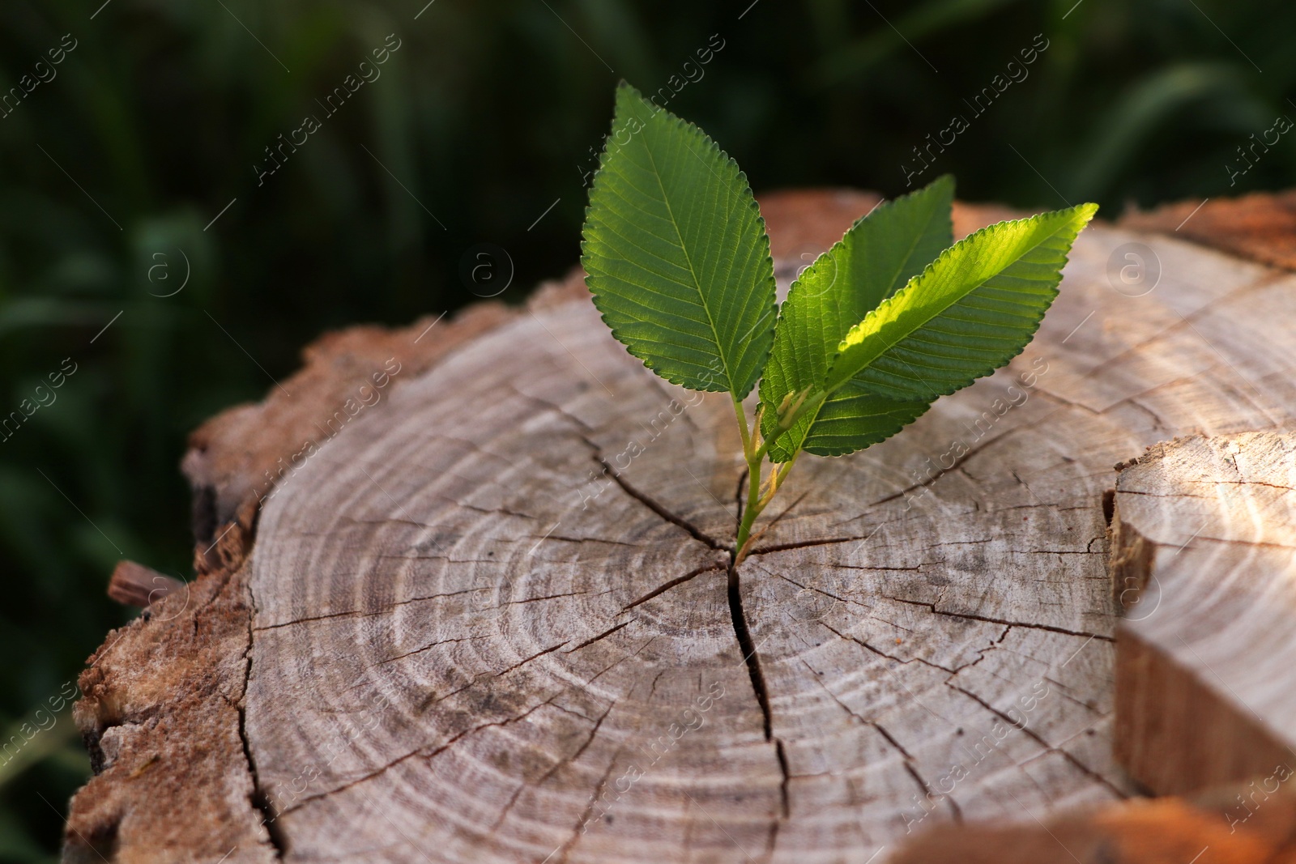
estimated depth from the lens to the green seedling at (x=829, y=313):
24.8 cm
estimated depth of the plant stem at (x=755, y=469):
24.5 cm
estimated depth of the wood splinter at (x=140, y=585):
27.1 cm
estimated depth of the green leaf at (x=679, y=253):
24.5 cm
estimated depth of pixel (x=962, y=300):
24.0 cm
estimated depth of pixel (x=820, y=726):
22.8 cm
